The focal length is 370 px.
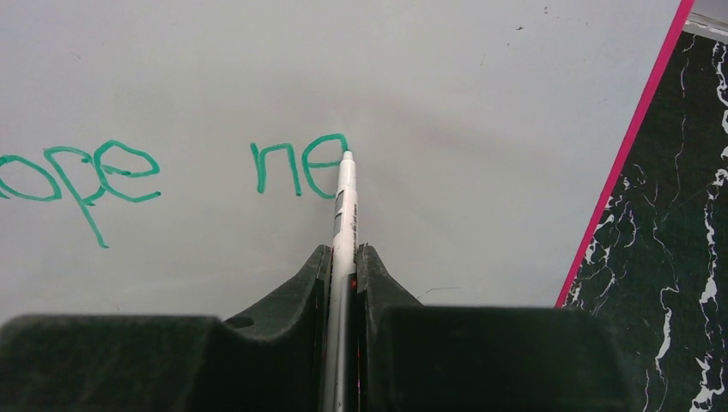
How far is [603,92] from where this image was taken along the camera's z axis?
0.194 metres

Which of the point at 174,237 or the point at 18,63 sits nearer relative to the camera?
the point at 18,63

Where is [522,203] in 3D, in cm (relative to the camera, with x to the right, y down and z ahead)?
(10.0, -0.4, 23.5)

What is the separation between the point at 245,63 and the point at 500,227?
0.593 feet

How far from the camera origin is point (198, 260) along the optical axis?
0.233 m

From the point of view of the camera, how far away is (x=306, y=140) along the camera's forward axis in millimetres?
193

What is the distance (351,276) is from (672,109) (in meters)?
0.468

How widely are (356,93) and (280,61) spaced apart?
0.125 ft

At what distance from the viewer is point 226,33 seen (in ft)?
0.521

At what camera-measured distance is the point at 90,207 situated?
203 millimetres

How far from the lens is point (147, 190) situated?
20.1 centimetres

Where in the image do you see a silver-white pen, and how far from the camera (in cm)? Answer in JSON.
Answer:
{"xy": [343, 210], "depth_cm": 15.4}

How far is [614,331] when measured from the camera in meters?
0.345

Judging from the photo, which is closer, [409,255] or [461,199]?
[461,199]

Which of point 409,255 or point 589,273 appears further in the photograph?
point 589,273

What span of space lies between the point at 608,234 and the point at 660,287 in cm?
6.8

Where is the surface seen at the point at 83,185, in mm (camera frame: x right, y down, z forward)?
(-149, -13, 195)

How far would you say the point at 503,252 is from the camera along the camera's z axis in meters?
0.259
